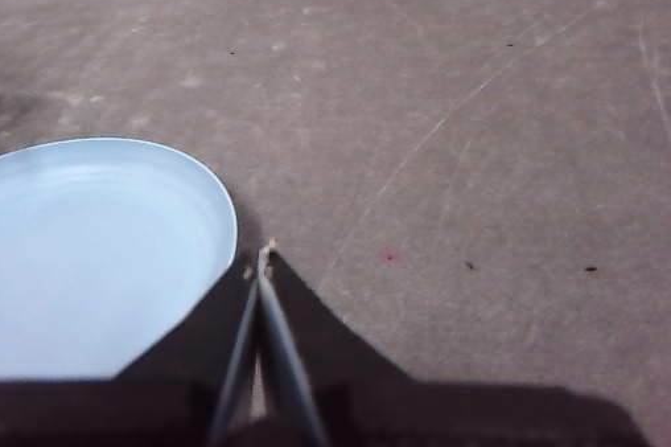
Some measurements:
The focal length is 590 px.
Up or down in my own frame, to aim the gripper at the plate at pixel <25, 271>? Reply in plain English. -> For pointing at the plate at pixel <25, 271>, the required vertical shift in the tool frame is down.
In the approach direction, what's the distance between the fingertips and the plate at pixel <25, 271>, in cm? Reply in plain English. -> The plate at pixel <25, 271> lies ahead of the gripper tips, along the gripper axis, by 14.9 centimeters.
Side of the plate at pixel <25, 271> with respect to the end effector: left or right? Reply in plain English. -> Horizontally, the plate at pixel <25, 271> is offset from the gripper to the left.
